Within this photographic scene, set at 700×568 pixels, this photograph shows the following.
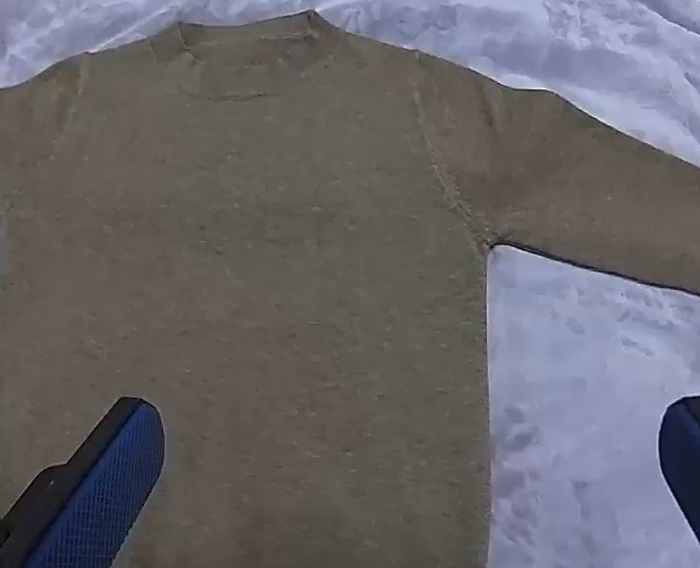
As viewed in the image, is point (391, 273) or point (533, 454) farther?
point (391, 273)

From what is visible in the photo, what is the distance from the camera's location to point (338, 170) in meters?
0.484

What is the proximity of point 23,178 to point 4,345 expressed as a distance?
0.493 feet

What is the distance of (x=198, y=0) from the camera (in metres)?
0.535

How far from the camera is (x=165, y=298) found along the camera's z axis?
446 mm

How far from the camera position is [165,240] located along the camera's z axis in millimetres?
462

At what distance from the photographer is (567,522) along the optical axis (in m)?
0.386

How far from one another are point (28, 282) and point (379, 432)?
304 mm

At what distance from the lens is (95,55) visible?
1.702ft

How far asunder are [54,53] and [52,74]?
0.037 meters

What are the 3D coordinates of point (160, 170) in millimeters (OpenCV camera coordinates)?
(-161, -92, 480)

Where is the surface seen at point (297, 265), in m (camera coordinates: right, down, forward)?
(-0.041, -0.014, 0.461)

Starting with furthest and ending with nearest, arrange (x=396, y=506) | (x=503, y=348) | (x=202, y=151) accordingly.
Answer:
(x=202, y=151) > (x=503, y=348) > (x=396, y=506)

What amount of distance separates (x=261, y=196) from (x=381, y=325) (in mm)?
141

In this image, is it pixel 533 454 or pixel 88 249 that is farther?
pixel 88 249

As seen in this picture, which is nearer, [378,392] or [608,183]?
[378,392]

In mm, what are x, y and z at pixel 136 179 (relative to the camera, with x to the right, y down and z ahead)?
(-181, -85, 477)

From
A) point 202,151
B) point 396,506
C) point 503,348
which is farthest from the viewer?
point 202,151

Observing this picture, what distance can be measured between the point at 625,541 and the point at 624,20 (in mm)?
513

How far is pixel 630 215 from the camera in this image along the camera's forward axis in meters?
0.471

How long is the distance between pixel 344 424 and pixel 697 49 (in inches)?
20.49

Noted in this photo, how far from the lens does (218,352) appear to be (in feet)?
1.417

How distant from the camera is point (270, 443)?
1.341 feet
